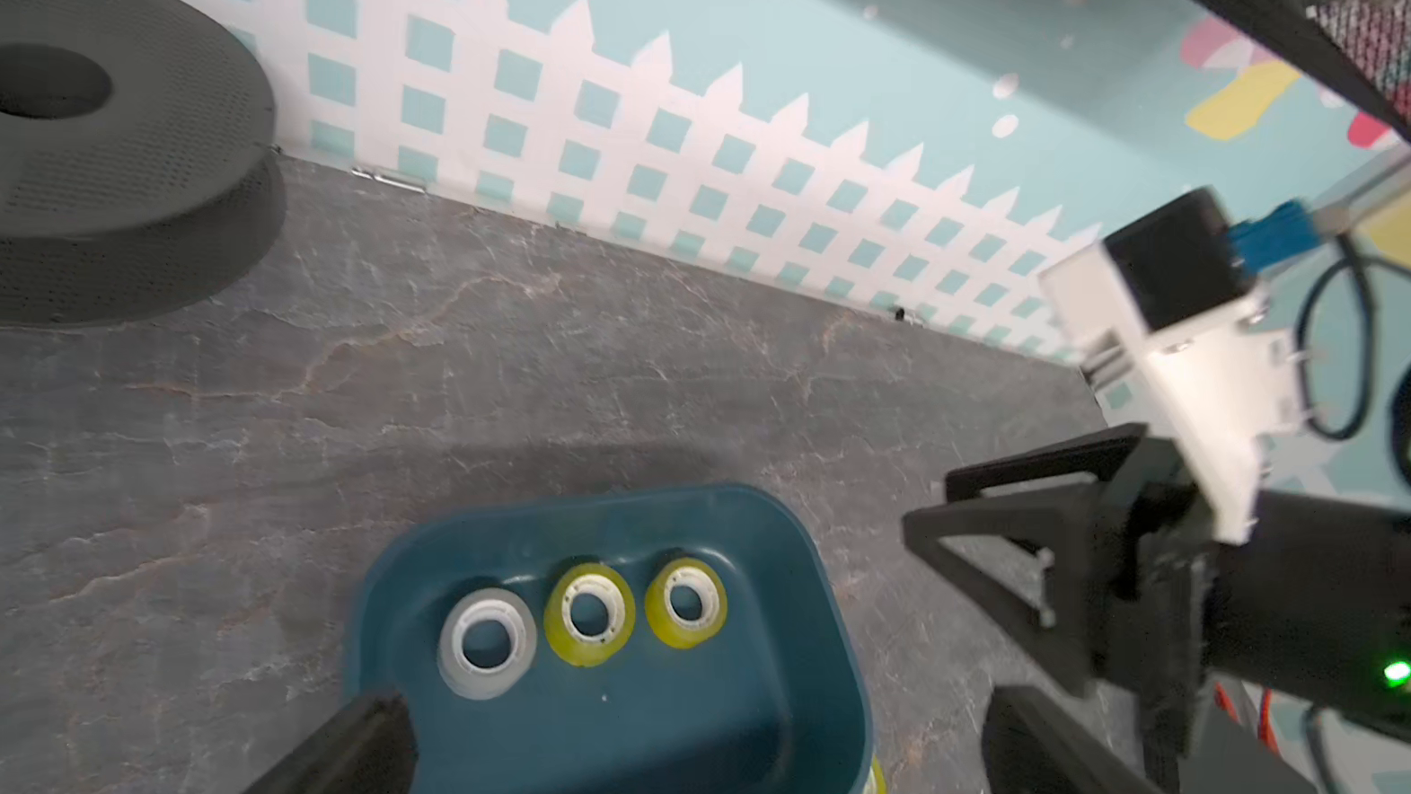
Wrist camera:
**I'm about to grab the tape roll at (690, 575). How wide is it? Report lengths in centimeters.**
5.1

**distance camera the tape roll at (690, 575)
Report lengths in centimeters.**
37.2

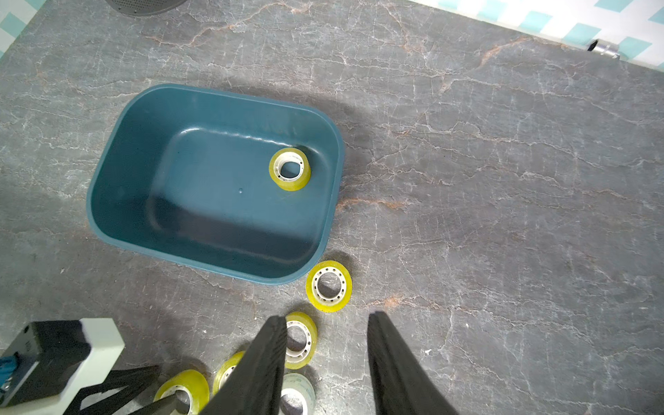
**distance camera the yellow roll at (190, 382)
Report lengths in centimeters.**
23.3

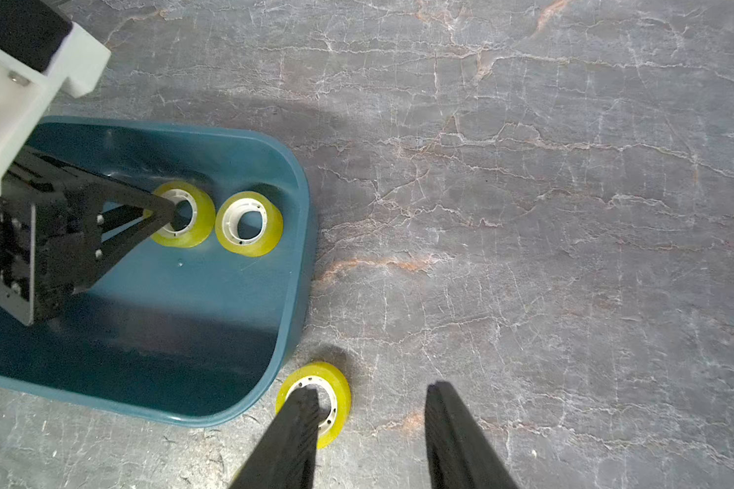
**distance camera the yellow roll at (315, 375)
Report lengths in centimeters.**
22.4

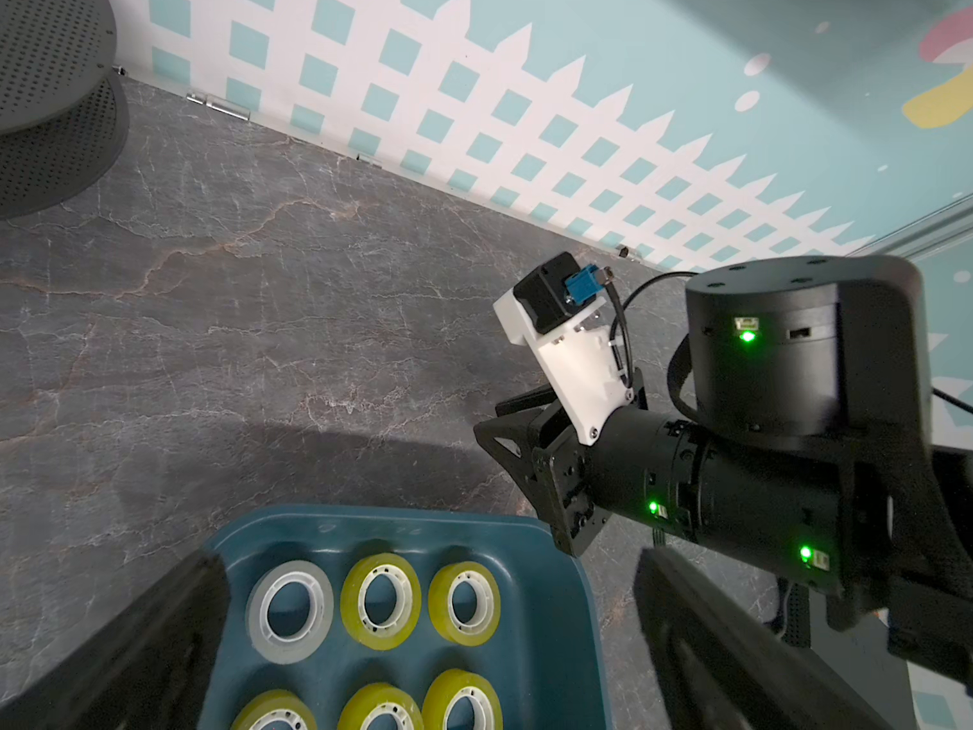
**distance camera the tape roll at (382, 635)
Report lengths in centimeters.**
26.1

